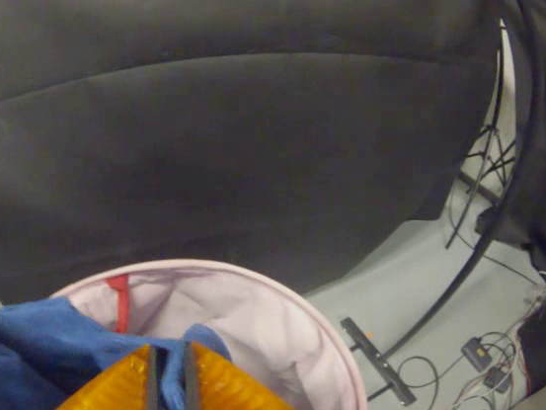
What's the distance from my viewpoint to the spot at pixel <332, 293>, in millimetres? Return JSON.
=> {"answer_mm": 874}
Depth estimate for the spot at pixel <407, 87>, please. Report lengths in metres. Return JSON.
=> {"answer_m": 0.546}
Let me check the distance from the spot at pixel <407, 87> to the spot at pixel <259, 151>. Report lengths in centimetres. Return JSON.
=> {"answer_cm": 34.2}
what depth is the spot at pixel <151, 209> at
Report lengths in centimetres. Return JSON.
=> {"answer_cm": 51.7}
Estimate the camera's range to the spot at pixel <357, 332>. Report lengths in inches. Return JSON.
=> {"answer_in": 29.6}
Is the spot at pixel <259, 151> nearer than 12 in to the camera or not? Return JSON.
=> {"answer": false}
